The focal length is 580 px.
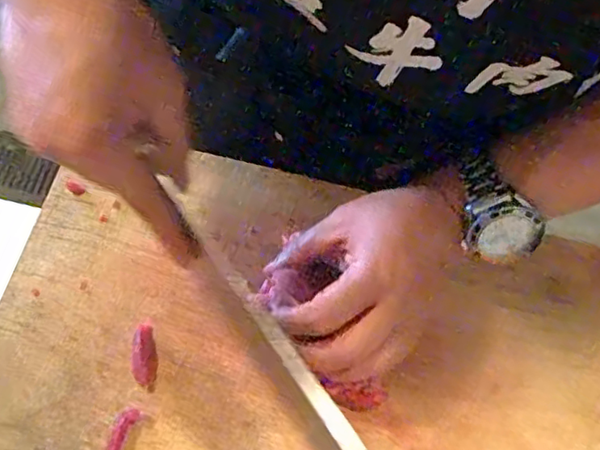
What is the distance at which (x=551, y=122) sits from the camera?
31.1 cm

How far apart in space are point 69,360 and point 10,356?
0.04 m

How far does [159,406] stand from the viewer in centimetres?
35.3

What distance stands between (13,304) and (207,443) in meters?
0.15

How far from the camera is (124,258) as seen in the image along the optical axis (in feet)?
1.28

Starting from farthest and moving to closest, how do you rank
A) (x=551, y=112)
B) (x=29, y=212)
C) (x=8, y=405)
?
(x=29, y=212) → (x=8, y=405) → (x=551, y=112)

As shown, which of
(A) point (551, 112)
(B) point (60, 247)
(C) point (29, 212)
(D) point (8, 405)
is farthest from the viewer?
(C) point (29, 212)

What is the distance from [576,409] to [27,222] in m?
0.39

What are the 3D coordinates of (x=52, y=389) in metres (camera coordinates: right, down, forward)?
(-0.155, 0.103, 0.354)

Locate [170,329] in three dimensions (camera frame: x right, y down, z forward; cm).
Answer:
(-8.4, 6.8, 37.5)

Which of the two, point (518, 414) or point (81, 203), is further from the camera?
point (81, 203)

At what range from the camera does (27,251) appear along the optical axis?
0.38 meters

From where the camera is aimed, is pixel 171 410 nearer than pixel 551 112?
No

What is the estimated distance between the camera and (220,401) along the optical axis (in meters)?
0.36

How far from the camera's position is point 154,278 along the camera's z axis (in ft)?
1.27

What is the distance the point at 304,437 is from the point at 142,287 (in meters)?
0.14

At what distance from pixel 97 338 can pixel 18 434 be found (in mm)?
72

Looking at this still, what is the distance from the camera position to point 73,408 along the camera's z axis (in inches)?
13.78

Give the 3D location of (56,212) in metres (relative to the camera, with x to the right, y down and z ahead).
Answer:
(-0.169, -0.008, 0.398)

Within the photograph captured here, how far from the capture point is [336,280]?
13.21 inches

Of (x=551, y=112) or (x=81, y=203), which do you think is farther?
(x=81, y=203)

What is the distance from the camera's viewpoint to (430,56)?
0.27 metres
